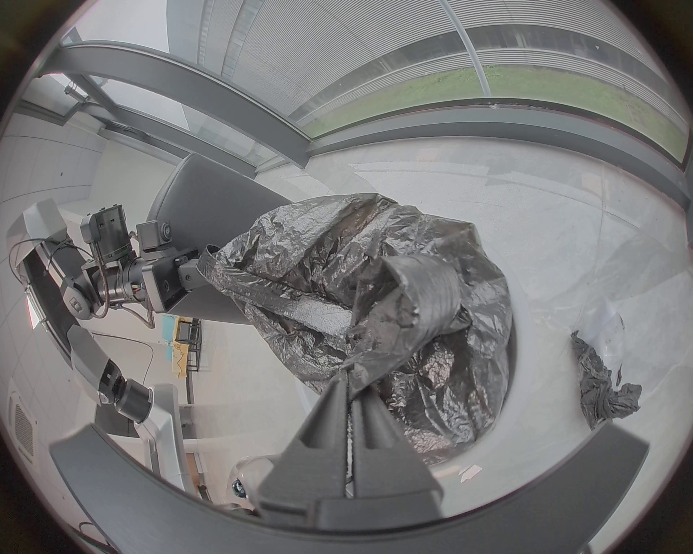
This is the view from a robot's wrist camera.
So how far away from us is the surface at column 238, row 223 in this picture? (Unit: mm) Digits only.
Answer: 264
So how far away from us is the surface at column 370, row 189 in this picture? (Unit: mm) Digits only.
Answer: 551
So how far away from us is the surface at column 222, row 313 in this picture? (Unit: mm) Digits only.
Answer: 325
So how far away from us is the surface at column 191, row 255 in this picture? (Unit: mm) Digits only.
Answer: 222
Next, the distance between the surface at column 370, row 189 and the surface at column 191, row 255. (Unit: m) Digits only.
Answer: 0.507
